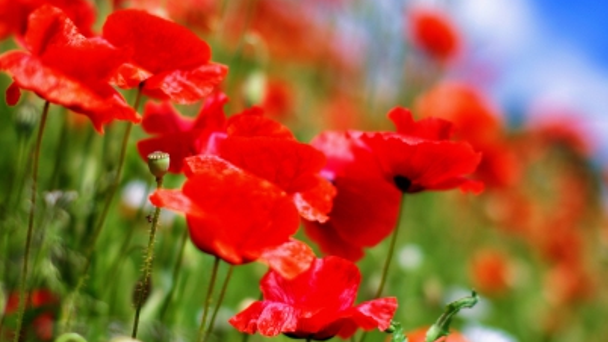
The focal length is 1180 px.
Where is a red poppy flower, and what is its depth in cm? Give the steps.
Pixel: (62, 70)
Edge pixels: (8, 52), (138, 115)
Apparent size = √((138 − 8)² + (115 − 52)²) = 144 px
Actual size ≈ 6.2 cm
Depth = focal length × actual size / apparent size = 1180 × 6.2 / 144 = 50.8 cm
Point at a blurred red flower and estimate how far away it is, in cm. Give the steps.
Pixel: (384, 177)
Edge pixels: (306, 232), (449, 130)
Apparent size = √((449 − 306)² + (232 − 130)²) = 176 px
Actual size ≈ 8.6 cm
Depth = focal length × actual size / apparent size = 1180 × 8.6 / 176 = 57.7 cm
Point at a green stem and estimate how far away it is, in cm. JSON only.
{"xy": [29, 241], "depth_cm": 52.7}
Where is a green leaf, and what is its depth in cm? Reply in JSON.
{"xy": [448, 318], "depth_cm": 52.2}
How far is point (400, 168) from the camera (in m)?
0.565
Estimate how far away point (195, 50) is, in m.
0.546
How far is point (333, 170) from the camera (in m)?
0.596
